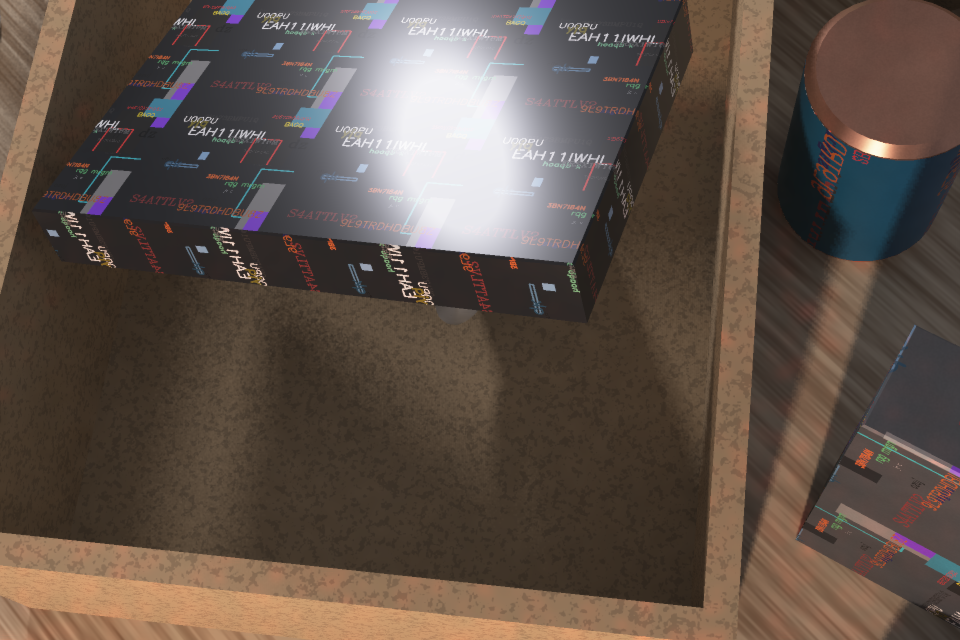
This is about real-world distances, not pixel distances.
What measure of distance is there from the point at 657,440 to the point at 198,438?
208 millimetres

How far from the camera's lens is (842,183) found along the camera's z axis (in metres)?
0.578

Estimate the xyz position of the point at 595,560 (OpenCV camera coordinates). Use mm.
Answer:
(50, 104, 604)

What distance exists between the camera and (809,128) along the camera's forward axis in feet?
1.868

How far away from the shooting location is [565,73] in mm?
527

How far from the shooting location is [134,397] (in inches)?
25.58

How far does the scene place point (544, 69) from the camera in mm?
531

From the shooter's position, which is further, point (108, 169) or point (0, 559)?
point (108, 169)

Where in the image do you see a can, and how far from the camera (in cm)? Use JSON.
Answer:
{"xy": [874, 130], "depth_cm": 54.6}

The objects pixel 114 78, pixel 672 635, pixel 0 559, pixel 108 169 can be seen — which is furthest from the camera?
pixel 114 78

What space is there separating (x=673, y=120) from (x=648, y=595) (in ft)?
0.749

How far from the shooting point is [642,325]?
64.0 centimetres

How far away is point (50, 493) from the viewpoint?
60.5 cm

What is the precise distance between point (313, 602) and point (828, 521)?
204 mm

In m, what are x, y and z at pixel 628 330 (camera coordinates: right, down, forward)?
(0.068, 0.005, 0.639)

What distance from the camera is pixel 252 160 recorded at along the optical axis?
1.742 feet

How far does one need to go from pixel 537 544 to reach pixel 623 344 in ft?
0.326

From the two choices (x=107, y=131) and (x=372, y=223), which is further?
(x=107, y=131)
